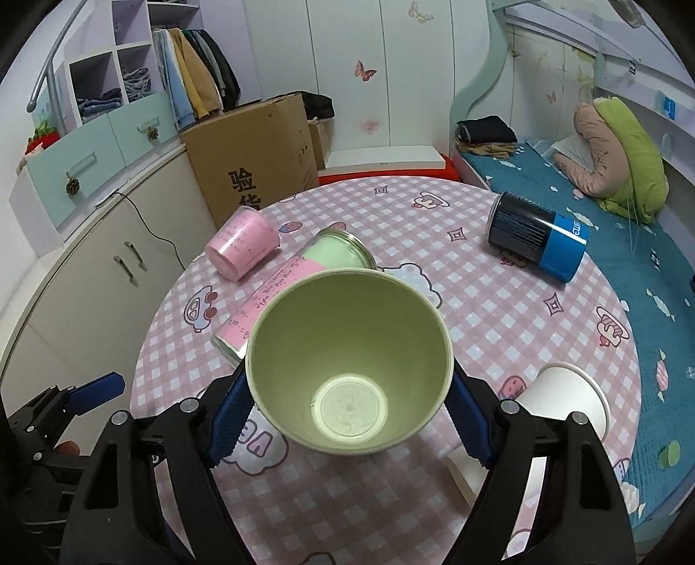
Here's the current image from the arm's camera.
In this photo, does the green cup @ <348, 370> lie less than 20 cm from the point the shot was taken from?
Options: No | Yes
Yes
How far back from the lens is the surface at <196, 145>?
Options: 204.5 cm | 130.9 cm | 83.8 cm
83.8 cm
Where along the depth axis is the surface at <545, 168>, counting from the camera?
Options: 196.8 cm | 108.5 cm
108.5 cm
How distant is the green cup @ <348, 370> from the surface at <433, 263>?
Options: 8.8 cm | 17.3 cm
17.3 cm
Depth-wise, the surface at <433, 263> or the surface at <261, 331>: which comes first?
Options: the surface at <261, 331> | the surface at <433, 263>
the surface at <261, 331>
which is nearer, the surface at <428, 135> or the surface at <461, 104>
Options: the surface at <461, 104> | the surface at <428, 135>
the surface at <461, 104>
